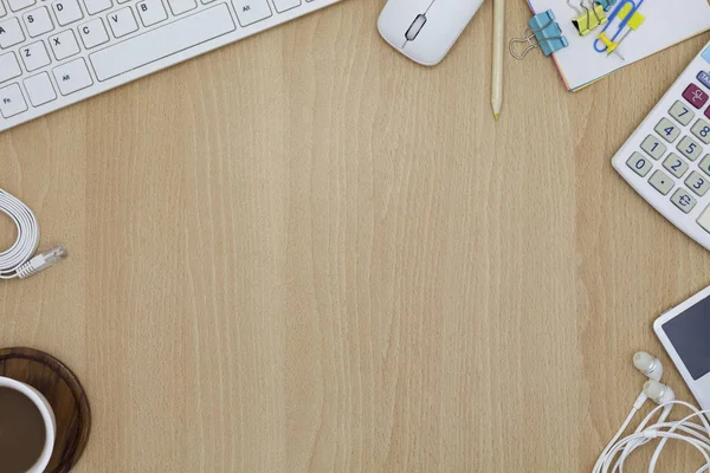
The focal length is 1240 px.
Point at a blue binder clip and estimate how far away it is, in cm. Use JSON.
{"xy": [541, 36], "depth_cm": 75.3}
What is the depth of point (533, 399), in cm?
75.8
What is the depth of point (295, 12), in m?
0.75
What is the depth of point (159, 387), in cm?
76.4
